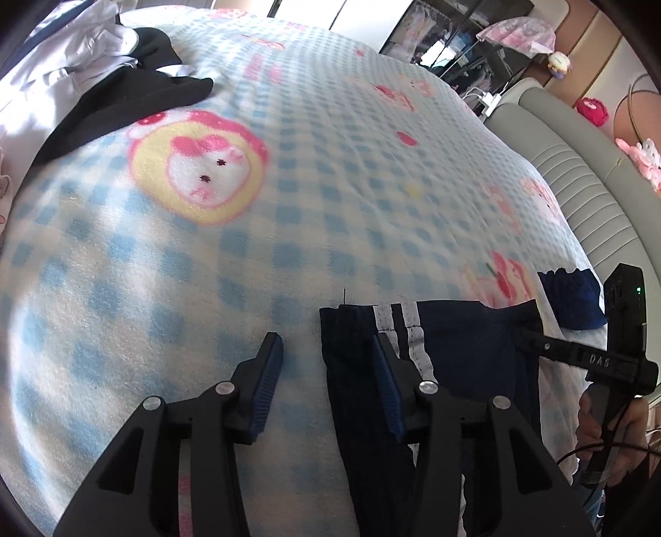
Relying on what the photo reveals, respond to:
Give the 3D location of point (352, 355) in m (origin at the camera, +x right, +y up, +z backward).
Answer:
(0.013, -0.037, -0.113)

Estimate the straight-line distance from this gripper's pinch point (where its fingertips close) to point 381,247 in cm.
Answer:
7.3

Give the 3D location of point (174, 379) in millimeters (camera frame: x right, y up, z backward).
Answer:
(-55, -38, -76)

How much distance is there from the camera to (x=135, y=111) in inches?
5.31

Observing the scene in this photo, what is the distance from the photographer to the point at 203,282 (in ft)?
0.338

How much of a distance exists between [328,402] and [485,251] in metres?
0.248

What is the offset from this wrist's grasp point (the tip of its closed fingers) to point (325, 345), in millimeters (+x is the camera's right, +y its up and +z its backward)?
(0, 3, 19)

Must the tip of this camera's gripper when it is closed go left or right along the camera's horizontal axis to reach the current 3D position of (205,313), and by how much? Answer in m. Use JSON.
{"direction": "left", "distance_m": 0.049}

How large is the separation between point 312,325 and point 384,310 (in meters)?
0.042

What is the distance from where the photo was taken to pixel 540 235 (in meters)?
0.410

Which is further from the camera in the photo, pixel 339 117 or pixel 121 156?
pixel 339 117

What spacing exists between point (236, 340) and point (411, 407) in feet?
0.231

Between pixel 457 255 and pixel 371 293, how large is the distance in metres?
0.121

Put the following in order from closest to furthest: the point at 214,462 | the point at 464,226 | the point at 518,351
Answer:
the point at 214,462, the point at 518,351, the point at 464,226

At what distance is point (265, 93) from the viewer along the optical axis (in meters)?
0.249

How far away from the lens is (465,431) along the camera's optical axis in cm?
6.1

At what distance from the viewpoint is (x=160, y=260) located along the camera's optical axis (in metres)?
0.098

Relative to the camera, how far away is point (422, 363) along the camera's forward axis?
4.89 inches

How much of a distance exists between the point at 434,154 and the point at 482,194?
0.112 metres

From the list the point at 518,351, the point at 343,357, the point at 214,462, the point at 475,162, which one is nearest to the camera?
the point at 214,462

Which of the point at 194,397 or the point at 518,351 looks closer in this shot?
the point at 194,397

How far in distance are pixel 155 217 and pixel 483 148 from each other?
78.2cm

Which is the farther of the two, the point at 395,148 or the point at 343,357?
the point at 395,148

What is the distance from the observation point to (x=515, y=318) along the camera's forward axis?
0.573 ft

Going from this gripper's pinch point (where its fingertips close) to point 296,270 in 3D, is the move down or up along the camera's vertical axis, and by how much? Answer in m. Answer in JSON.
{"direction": "up", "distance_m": 0.037}

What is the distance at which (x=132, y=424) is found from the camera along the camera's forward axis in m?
0.049

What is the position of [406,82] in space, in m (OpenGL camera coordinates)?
(0.279, 0.657, -0.658)
